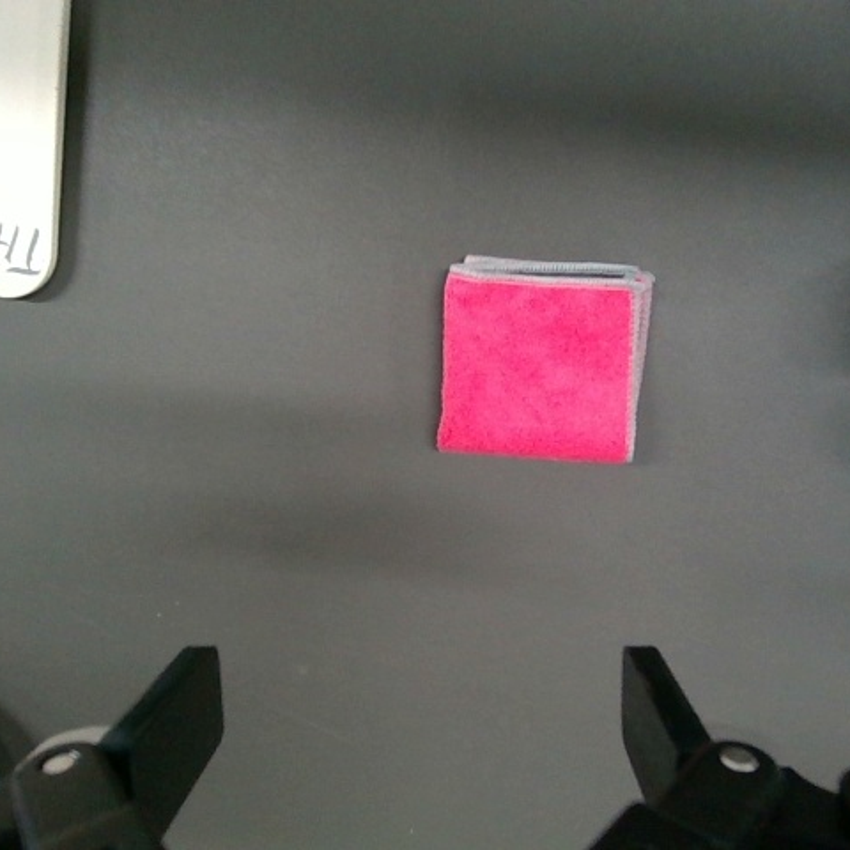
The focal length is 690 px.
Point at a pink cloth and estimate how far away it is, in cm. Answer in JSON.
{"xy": [544, 337], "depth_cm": 41.8}
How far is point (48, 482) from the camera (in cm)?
48.4
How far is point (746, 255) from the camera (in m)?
0.409
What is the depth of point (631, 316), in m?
0.408
